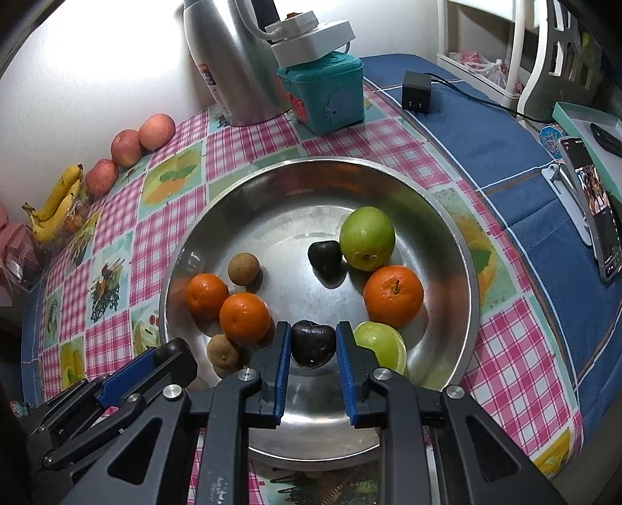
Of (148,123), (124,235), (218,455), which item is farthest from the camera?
(148,123)

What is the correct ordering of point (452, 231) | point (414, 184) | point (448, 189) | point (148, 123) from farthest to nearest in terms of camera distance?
point (148, 123) > point (448, 189) > point (414, 184) > point (452, 231)

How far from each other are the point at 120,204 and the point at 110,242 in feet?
0.246

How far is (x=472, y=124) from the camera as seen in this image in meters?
0.232

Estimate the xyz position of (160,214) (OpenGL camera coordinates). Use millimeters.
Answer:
(-189, 50, -263)

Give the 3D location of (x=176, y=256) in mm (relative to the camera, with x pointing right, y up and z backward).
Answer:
(-113, -2, -182)

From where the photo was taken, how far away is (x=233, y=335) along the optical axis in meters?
0.150

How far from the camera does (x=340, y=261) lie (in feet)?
0.559

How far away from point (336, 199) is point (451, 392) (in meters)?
0.172

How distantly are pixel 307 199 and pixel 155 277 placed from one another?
0.579 feet

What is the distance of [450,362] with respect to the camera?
0.371 ft

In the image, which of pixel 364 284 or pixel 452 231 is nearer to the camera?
pixel 452 231

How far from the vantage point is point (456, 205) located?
18.6 centimetres

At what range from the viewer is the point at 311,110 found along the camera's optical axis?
0.752ft

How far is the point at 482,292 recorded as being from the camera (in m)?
0.149

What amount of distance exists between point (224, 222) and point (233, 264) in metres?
0.048

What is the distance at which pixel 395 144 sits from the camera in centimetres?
23.3

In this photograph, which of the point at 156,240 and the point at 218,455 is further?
the point at 156,240

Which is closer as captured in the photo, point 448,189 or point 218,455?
point 218,455

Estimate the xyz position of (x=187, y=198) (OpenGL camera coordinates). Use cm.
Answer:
(-14.9, 6.6, -26.2)

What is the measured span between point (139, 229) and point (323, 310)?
0.262m

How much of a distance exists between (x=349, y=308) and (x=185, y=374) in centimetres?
11.7

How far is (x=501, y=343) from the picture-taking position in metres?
0.127
